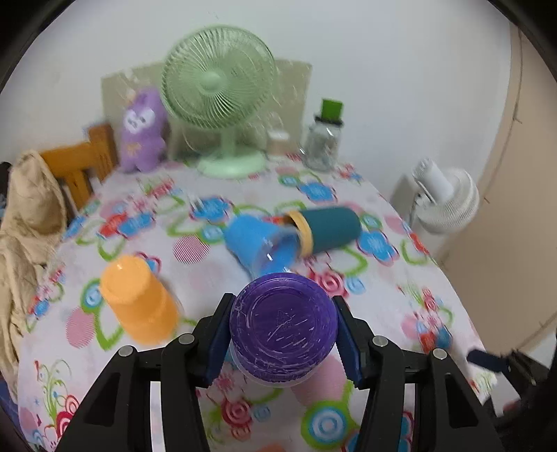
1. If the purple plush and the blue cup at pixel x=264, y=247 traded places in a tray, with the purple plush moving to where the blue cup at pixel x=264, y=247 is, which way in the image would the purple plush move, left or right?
right
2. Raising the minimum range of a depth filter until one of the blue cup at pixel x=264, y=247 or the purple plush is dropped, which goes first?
the blue cup
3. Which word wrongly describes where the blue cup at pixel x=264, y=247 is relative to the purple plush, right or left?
left
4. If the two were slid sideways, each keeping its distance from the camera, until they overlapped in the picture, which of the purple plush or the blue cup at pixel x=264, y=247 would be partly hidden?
the purple plush
